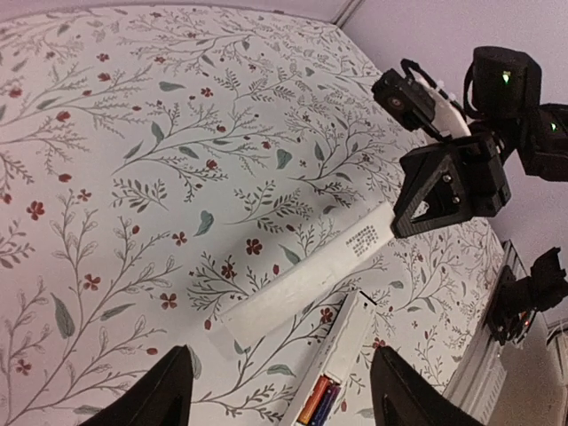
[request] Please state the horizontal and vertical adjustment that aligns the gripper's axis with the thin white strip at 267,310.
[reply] To center the thin white strip at 267,310 on the tool axis, the gripper moves 0.009 m to the left and 0.045 m down.
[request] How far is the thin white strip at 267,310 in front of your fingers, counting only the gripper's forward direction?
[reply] 0.074 m ahead.
